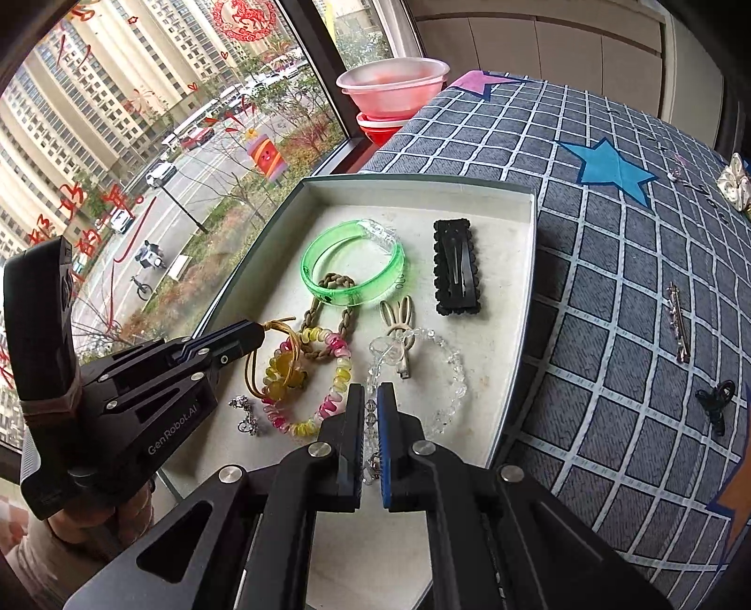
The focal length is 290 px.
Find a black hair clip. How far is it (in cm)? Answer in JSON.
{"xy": [455, 272], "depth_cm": 18.0}
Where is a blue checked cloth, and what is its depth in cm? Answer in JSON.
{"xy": [610, 282], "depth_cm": 14.7}
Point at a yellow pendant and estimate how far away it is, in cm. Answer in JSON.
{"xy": [282, 371], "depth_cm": 18.2}
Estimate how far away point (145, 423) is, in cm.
8.6
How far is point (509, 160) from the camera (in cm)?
22.8
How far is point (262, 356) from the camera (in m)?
0.209
